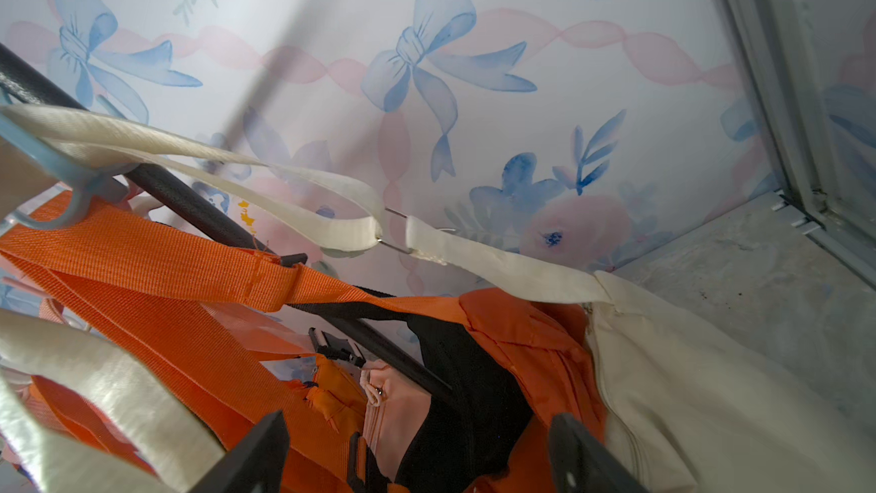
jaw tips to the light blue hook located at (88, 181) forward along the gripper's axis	9.5 centimeters
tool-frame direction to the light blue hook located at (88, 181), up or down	up
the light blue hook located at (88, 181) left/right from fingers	left by 16.5 centimeters
